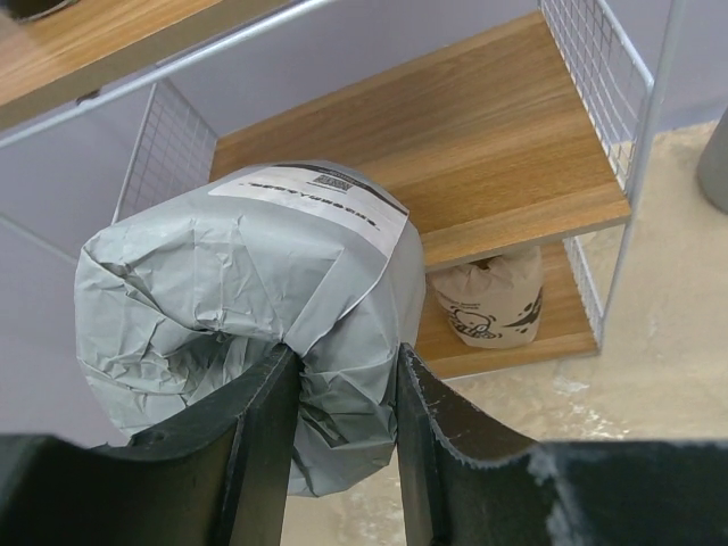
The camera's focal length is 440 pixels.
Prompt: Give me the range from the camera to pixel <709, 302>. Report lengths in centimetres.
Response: 41.7

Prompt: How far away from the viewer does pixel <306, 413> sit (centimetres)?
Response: 13.1

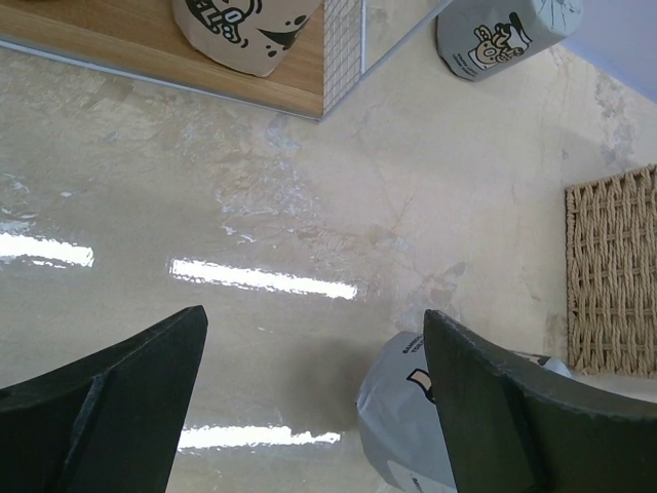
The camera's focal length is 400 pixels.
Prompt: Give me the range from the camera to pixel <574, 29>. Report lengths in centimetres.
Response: 41.0

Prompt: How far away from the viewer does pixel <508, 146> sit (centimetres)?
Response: 50.6

